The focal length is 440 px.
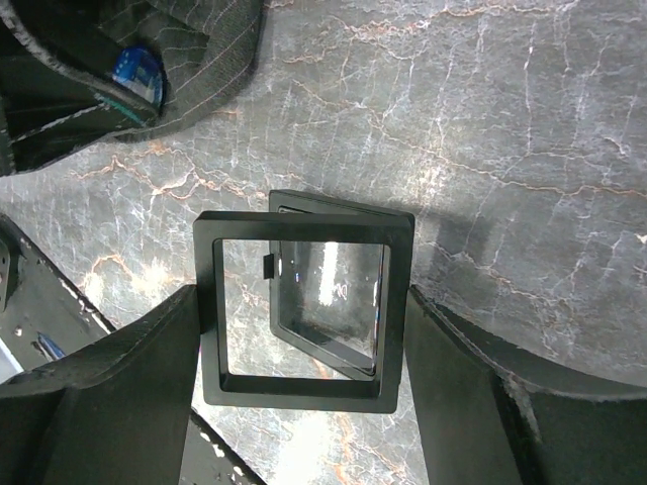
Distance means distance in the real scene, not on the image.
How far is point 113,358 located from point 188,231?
172mm

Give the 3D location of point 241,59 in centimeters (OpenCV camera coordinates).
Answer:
(-3.8, -8.5, 20.1)

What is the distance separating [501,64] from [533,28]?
1.3cm

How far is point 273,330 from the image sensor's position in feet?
0.578

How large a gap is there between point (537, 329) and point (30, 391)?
0.149 meters

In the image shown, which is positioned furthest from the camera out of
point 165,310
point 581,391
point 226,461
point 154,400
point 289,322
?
point 226,461

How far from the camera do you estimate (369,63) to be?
178 mm

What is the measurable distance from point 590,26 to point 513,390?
0.124m

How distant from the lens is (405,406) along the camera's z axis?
0.602 feet

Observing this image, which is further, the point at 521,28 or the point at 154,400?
the point at 521,28

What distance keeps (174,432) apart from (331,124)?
0.135 m

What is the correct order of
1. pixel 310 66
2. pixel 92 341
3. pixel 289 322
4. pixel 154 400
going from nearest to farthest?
pixel 154 400, pixel 289 322, pixel 310 66, pixel 92 341

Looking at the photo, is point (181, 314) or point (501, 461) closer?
point (501, 461)

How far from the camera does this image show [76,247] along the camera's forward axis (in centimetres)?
32.1

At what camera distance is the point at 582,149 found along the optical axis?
0.141 m

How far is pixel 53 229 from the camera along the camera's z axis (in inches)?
13.31

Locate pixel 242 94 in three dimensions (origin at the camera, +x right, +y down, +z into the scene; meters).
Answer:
(-0.041, -0.074, 0.216)

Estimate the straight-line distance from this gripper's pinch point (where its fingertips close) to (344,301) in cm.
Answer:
1.8

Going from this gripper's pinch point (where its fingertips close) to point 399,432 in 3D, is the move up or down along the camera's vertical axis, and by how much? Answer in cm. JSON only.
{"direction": "down", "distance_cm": 6.4}

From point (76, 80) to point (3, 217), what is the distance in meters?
0.282

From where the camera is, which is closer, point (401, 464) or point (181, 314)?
point (181, 314)

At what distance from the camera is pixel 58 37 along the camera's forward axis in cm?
21.3

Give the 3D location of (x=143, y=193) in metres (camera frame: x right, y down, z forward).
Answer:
(-0.113, -0.031, 0.268)

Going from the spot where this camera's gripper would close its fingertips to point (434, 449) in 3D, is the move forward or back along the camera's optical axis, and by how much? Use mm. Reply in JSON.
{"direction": "back", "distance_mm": 39}

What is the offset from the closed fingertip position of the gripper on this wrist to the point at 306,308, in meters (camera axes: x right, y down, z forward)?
(0.000, 0.008, 0.020)

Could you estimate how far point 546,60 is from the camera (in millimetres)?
144

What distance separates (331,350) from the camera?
0.166m
